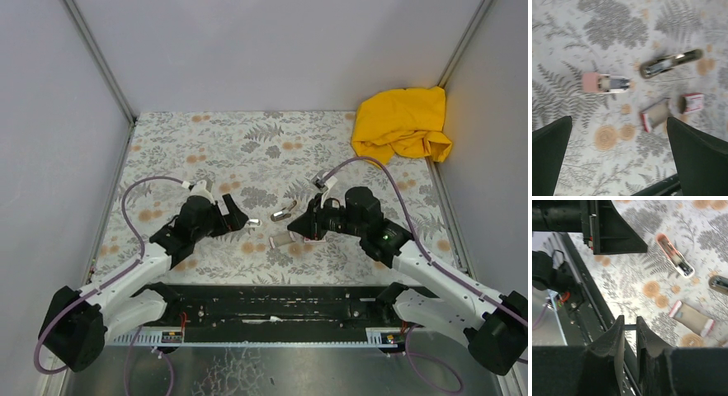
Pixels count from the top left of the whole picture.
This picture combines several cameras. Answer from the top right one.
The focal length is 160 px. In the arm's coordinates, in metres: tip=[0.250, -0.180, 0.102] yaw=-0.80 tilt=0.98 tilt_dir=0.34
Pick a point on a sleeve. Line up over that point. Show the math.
Sleeve: at (691, 102)
Going straight down, the gripper lands at: (584, 111)
Offset right in the picture ~ 0.229 m
Offset up in the picture ~ 0.010 m
Picture right, in the arm's axes = (cos(yaw), sin(yaw)) = (cos(-0.80), sin(-0.80)) = (0.697, -0.717)
Picture up, in the arm's axes = (-sin(yaw), cos(yaw)) = (0.717, 0.697)
Move = offset right * picture right + offset up * picture up = 0.229 * (0.697, -0.717) + 0.010 * (0.717, 0.697) = (0.167, -0.157) m
Target = tip + move = (0.250, -0.180) + (0.167, -0.157) = (0.417, -0.337) m
Length of the move = sqrt(0.167**2 + (-0.157)**2) = 0.229 m
Lined up before moving (within 0.02 m)? 0.229 >= 0.02, so no
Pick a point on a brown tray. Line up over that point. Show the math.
Brown tray: at (656, 114)
Going straight down, the gripper lands at: (584, 111)
Offset right in the picture ~ 0.141 m
Offset up in the picture ~ -0.011 m
Picture right, in the arm's axes = (cos(yaw), sin(yaw)) = (cos(-0.80), sin(-0.80)) = (0.697, -0.717)
Picture up, in the arm's axes = (-sin(yaw), cos(yaw)) = (0.717, 0.697)
Move = offset right * picture right + offset up * picture up = 0.141 * (0.697, -0.717) + (-0.011) * (0.717, 0.697) = (0.090, -0.109) m
Target = tip + move = (0.250, -0.180) + (0.090, -0.109) = (0.340, -0.289) m
Length of the move = sqrt(0.090**2 + (-0.109)**2) = 0.141 m
Lined up before moving (within 0.02 m)? 0.141 >= 0.02, so no
